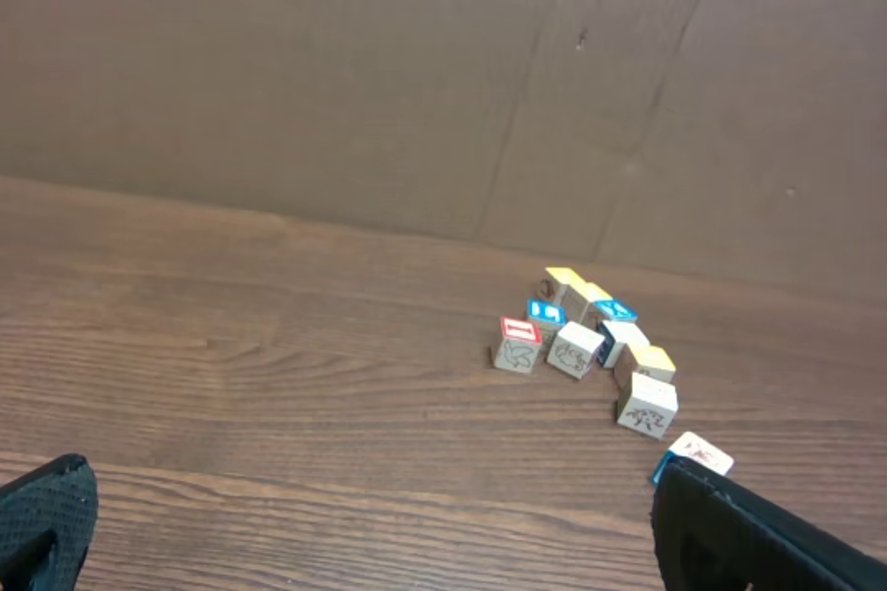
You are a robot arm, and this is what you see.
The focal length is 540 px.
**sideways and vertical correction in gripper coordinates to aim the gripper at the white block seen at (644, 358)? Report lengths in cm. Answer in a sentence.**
The sideways and vertical offset from the gripper's axis to the white block seen at (644, 358) is 21cm right and 15cm down.

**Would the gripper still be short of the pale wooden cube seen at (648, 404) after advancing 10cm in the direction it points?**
Yes.

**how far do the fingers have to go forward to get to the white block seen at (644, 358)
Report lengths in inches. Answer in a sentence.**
The fingertips would draw level with the white block seen at (644, 358) after a forward move of 11in.

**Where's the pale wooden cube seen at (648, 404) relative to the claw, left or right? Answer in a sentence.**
The side of the gripper that the pale wooden cube seen at (648, 404) is on is the right.

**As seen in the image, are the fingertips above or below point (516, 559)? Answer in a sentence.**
In the image, the fingertips are above point (516, 559).

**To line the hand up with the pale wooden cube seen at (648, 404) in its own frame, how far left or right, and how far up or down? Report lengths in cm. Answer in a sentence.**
Aligning the claw with the pale wooden cube seen at (648, 404) in gripper coordinates takes 19cm right and 16cm down.

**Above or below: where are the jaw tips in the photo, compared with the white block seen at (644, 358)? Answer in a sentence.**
In the photo, the jaw tips are below the white block seen at (644, 358).

